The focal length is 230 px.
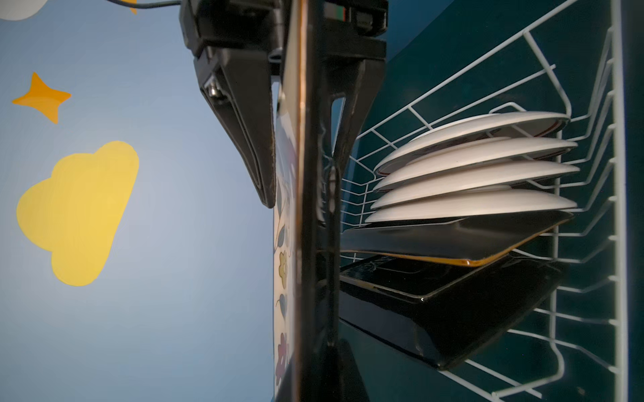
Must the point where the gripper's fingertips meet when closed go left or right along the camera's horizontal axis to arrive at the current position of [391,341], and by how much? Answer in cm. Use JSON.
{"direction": "right", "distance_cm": 5.1}

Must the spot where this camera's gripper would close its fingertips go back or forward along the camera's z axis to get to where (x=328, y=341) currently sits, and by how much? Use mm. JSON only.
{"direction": "back", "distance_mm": 19}

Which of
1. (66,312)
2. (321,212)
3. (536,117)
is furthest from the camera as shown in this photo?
(66,312)

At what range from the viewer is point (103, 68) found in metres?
0.417

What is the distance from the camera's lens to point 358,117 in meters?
0.131

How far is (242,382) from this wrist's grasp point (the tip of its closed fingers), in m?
0.514

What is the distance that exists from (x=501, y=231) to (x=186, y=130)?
21.44 inches

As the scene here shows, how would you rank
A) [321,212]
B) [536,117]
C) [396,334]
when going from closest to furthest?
[321,212] < [396,334] < [536,117]

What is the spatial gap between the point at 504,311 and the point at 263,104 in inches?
7.79

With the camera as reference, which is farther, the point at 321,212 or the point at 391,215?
the point at 391,215

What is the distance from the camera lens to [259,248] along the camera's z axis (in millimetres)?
528

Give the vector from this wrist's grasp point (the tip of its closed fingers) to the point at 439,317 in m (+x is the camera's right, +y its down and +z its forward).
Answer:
(0.086, 0.011, 0.063)

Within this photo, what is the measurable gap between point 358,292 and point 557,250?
0.740 ft

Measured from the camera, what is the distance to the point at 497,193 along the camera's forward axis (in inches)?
6.69

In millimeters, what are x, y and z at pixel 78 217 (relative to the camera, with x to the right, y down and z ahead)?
(-411, -8, 388)

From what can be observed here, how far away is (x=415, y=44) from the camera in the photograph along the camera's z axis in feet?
1.817

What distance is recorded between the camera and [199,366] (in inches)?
18.07

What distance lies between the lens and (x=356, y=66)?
0.391 ft

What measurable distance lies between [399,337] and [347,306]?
6.4 centimetres

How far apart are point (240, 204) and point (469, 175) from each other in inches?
17.61

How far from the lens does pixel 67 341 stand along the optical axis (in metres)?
0.371

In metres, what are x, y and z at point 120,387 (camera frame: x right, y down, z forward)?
(-0.351, 0.275, 0.398)

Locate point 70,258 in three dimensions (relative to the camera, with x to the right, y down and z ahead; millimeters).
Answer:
(-418, 57, 379)

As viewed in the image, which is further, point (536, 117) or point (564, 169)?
point (536, 117)

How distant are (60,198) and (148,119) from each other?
0.192 metres

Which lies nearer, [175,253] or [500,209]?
[500,209]

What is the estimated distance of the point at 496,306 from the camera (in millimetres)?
162
